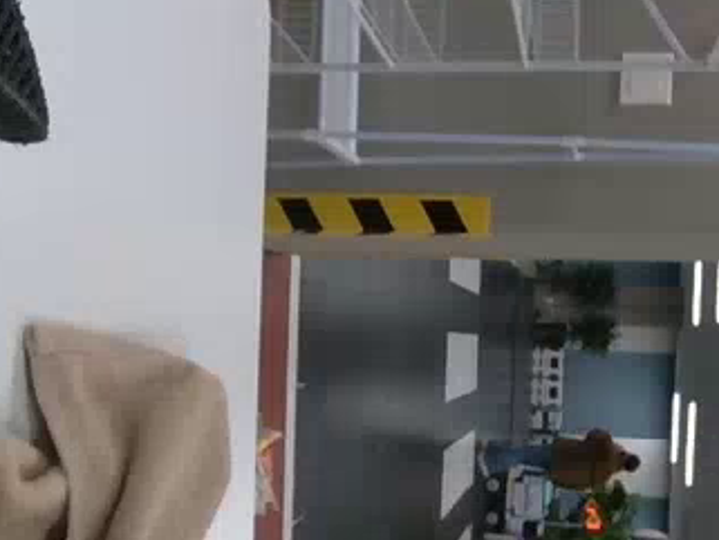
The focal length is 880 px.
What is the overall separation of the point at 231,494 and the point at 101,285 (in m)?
0.221

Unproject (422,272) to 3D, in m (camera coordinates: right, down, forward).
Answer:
(0.411, 0.022, 5.756)

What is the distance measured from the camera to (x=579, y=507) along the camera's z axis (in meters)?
9.671

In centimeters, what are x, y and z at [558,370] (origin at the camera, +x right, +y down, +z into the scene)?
(255.6, 129.6, 1113.8)

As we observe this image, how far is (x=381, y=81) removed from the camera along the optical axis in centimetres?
229.6

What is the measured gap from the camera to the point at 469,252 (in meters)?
2.654

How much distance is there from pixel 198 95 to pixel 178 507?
26.2cm

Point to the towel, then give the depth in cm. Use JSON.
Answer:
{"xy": [128, 503], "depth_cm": 39.6}

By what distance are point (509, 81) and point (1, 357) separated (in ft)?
6.450

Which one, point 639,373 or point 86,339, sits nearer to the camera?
point 86,339

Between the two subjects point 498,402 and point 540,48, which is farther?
point 498,402

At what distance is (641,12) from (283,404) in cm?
176.1

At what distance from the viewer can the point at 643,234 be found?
84.28 inches

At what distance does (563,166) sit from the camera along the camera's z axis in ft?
7.067

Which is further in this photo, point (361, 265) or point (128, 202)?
point (361, 265)

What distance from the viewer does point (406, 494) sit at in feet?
17.501

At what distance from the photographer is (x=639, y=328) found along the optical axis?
11026mm

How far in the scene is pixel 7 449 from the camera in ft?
1.150
